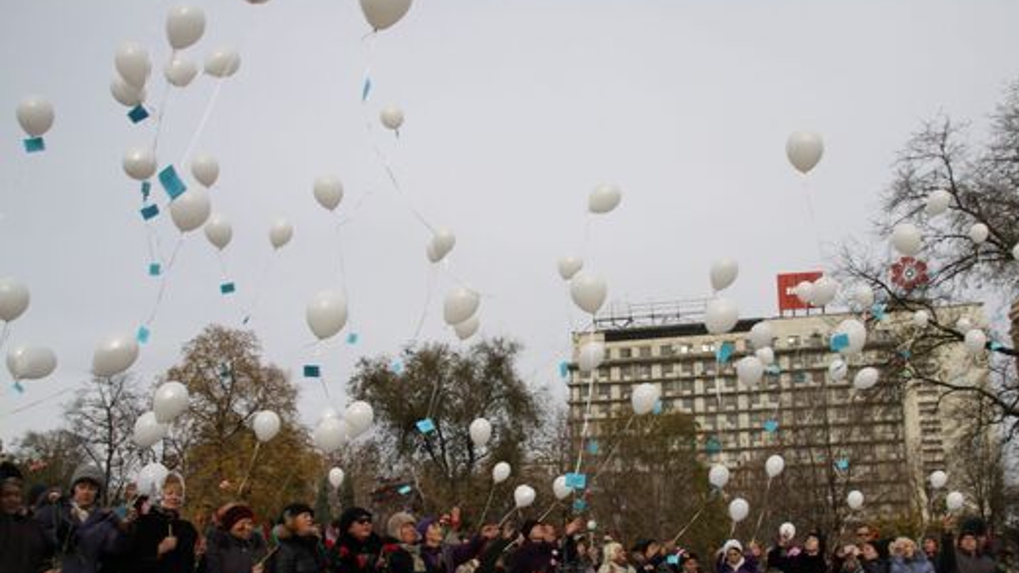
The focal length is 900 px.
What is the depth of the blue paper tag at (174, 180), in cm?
782.8
